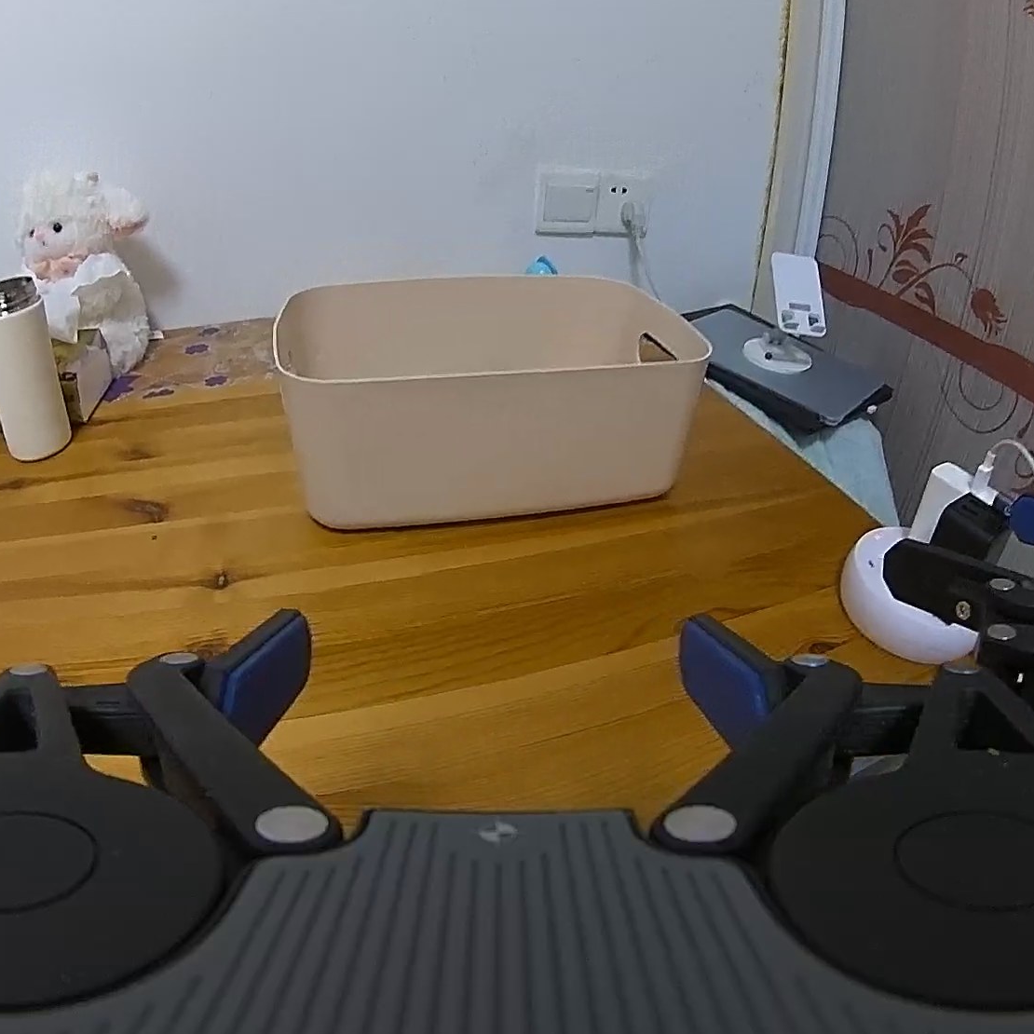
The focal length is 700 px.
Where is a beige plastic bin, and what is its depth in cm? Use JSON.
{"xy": [491, 415], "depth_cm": 42.6}
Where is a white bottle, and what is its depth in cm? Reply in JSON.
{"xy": [24, 373], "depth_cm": 48.3}
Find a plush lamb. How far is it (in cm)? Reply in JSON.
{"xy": [83, 257], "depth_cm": 61.8}
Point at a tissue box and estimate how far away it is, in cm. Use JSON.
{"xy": [83, 378], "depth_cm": 57.5}
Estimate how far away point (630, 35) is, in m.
0.802
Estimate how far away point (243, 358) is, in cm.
72.4
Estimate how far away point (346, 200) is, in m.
0.800
